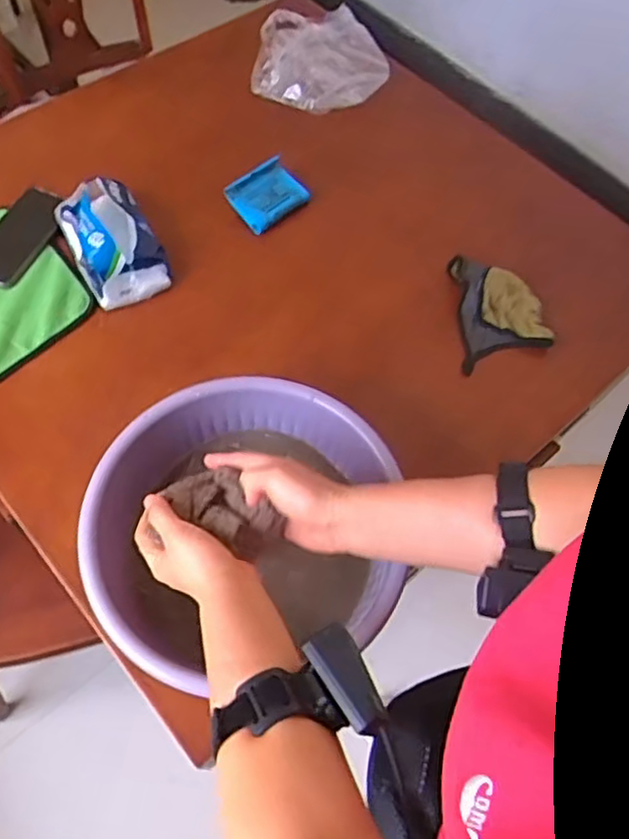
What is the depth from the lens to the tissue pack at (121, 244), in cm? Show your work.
Opposite edges: (84, 181), (143, 301)
Actual size parallel to the image plane ≈ 16.8 cm
Apparent size = √((143 - 84)² + (301 - 181)²) = 134 px
Focal length ≈ 660 px
Depth = focal length × actual size / apparent size = 660 × 16.8 / 134 = 82.7 cm
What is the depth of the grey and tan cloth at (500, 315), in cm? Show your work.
Opposite edges: (458, 255), (494, 353)
Actual size parallel to the image plane ≈ 13.4 cm
Apparent size = √((494 - 458)² + (353 - 255)²) = 104 px
Depth = focal length × actual size / apparent size = 660 × 13.4 / 104 = 85.0 cm
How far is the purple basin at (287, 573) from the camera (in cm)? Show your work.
Opposite edges: (79, 571), (407, 571)
Actual size parallel to the image plane ≈ 32.0 cm
Apparent size = 407 - 79 = 328 px
Depth = focal length × actual size / apparent size = 660 × 32.0 / 328 = 64.4 cm
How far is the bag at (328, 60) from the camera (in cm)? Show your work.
Opposite edges: (253, 66), (389, 66)
Actual size parallel to the image plane ≈ 21.8 cm
Apparent size = 389 - 253 = 136 px
Depth = focal length × actual size / apparent size = 660 × 21.8 / 136 = 105.8 cm
